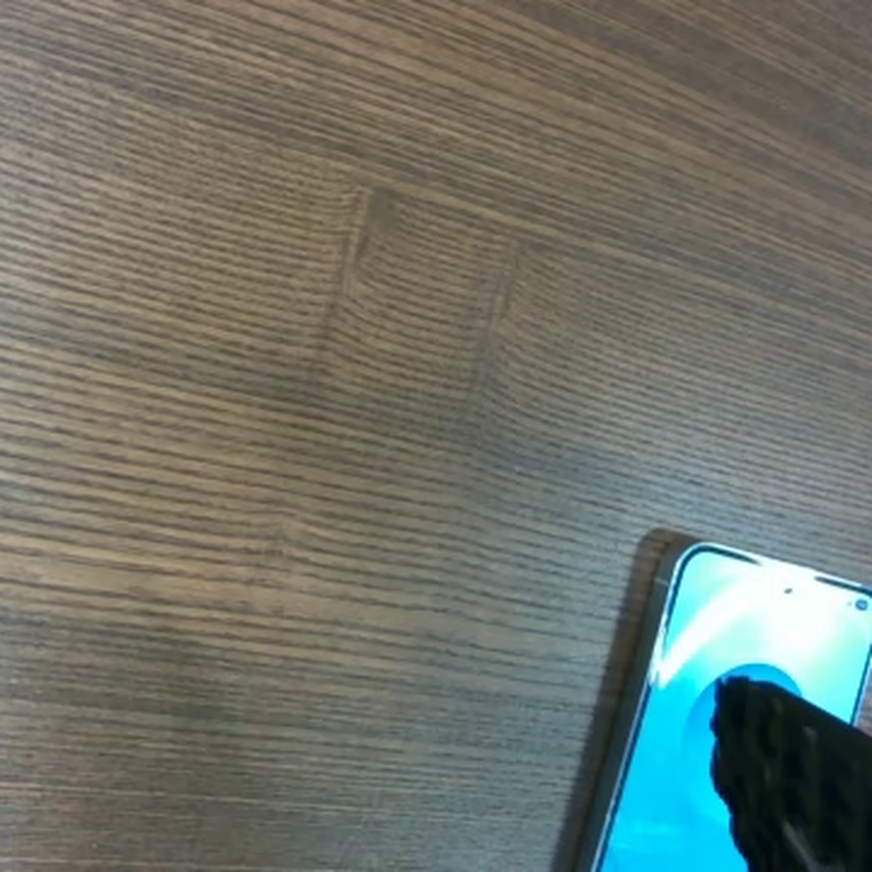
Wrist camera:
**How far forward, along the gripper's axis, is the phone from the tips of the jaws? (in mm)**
88 millimeters

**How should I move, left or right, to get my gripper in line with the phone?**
right

